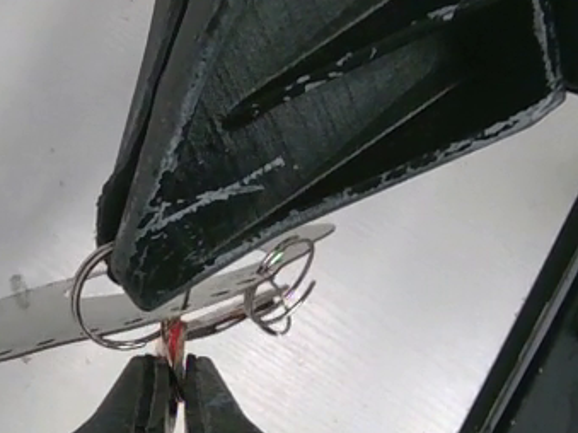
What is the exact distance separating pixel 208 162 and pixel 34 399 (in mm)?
264

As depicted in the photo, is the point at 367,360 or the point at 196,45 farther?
the point at 367,360

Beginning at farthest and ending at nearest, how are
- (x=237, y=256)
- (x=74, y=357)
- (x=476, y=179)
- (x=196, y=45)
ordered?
(x=476, y=179)
(x=74, y=357)
(x=237, y=256)
(x=196, y=45)

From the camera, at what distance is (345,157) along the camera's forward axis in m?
0.131

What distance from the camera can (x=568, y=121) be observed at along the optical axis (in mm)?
465

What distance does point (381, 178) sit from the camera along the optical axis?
0.129 m

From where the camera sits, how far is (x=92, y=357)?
0.353 meters

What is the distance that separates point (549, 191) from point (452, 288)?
8.6 centimetres

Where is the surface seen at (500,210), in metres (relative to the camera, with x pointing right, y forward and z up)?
(0.119, 0.446, 0.002)

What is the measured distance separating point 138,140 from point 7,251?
244 millimetres

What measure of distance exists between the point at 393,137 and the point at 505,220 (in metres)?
0.333

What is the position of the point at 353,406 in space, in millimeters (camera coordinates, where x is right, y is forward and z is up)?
(34, 405, -104)

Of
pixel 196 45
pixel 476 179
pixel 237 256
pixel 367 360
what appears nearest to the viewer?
pixel 196 45

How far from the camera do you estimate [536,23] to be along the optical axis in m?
0.120

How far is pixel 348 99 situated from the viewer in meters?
0.126

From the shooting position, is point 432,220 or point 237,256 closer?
point 237,256

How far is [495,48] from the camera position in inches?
5.01

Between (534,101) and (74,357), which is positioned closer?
(534,101)

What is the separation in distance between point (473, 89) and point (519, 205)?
335mm

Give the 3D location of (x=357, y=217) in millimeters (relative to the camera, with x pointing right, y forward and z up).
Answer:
(35, 410, -1)

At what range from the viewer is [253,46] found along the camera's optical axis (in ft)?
0.375

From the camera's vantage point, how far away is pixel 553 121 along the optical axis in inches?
18.16
